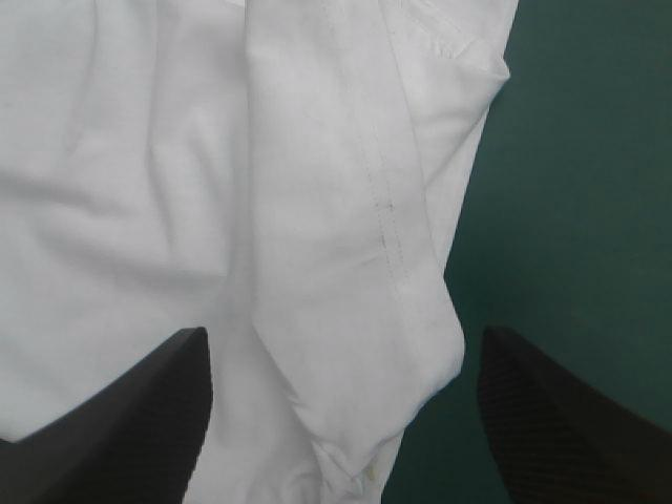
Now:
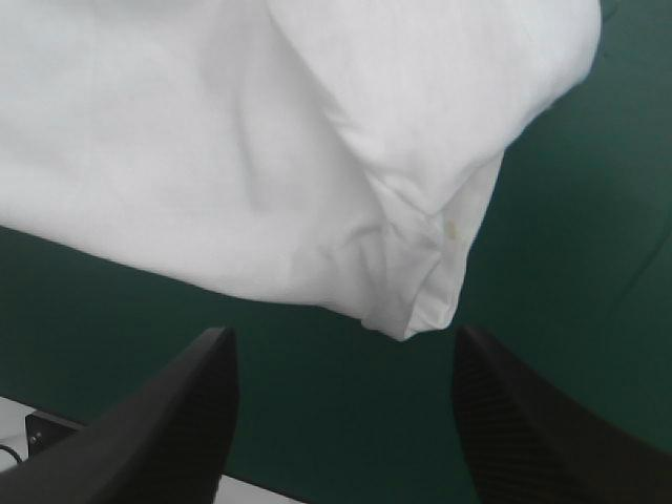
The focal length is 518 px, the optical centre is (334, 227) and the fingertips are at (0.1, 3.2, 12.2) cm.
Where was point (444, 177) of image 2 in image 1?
[363, 449]
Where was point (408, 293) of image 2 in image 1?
out of view
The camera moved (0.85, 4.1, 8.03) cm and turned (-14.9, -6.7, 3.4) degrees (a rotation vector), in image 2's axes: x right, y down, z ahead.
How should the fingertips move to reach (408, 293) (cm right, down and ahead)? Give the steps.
Match in image 1: out of view, so can't triangulate
Depth by eye ≈ 15.9 cm
Right of the camera = (x - centre x) · depth / focal length = (408 - 334) · 15.9 / 518 = 2.3 cm
Down from the camera = (y - centre y) · depth / focal length = (293 - 227) · 15.9 / 518 = 2.0 cm
Offset = (right, down, depth) - fingertips = (2.3, 2.0, 15.9) - (0.1, 3.2, 12.2) = (2.2, -1.2, 3.7) cm
Between the fingers? no
